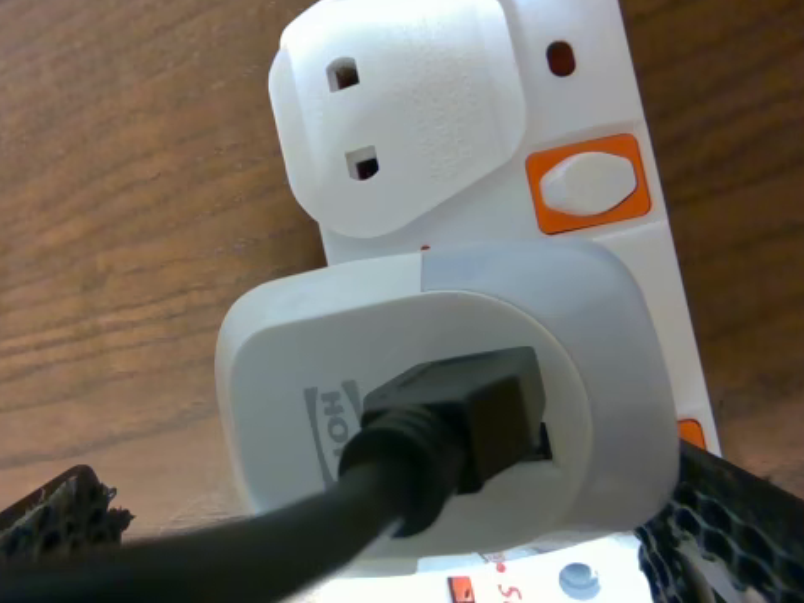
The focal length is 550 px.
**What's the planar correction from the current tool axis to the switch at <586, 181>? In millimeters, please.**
The gripper should go 44 millimeters right and 49 millimeters up.

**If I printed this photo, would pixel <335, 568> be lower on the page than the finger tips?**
Yes.

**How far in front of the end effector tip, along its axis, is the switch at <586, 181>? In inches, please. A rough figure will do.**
1 inch or so.

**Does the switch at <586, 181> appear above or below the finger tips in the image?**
The switch at <586, 181> appears above the finger tips in the image.

